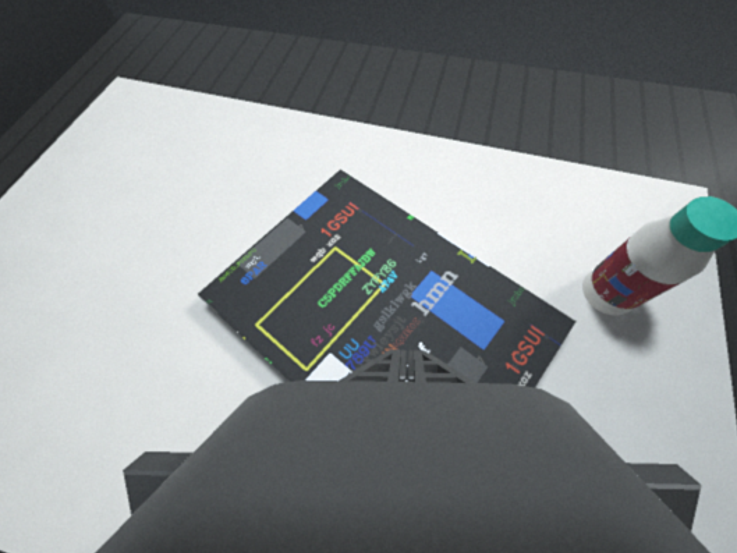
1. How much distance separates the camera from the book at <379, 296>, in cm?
About 25.4 cm.
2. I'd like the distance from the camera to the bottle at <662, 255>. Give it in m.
About 0.179 m.
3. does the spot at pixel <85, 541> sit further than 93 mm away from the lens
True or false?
true
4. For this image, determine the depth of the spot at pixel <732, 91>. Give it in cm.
That's 131.2 cm.
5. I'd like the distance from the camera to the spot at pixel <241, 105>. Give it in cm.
The spot at pixel <241, 105> sits about 40.2 cm away.
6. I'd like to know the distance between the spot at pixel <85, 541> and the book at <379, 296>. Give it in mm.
Around 250 mm, point to point.
